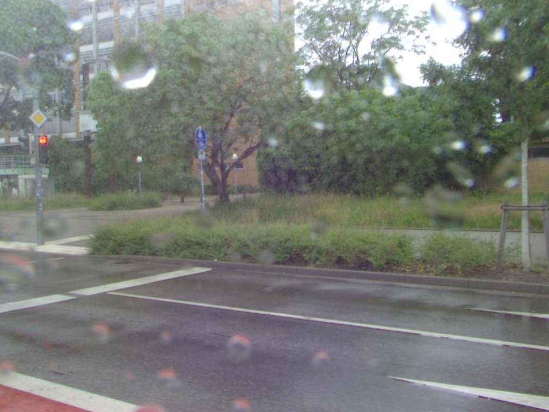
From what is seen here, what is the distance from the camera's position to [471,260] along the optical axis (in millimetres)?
8868

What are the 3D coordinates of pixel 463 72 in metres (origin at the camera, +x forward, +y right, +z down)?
(8.60, 3.06, -2.08)

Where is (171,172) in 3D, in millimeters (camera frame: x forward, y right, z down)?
(46800, -9205, -2870)

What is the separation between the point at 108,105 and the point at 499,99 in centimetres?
1320

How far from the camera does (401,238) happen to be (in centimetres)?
1041

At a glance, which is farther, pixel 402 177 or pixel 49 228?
pixel 402 177

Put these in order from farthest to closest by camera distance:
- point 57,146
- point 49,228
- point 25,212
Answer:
point 57,146
point 25,212
point 49,228

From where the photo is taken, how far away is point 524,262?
8.94 meters

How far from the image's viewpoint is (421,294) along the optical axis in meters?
8.03

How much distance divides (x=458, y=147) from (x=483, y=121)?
1745 mm

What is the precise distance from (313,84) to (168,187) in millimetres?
28620

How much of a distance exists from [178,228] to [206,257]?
1705 mm

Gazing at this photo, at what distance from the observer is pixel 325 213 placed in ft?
56.9

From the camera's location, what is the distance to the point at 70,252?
44.6ft

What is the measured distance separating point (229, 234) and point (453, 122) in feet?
60.6

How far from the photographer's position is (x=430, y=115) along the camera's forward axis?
22.7 metres

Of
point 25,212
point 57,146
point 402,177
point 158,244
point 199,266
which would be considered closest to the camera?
point 199,266

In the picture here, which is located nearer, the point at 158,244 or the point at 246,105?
the point at 158,244

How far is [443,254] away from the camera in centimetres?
937

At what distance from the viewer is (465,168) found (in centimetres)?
2625

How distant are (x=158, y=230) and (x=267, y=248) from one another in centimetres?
308

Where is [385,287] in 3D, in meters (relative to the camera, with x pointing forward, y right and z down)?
(9.13, 1.88, 1.33)

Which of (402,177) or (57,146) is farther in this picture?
(57,146)
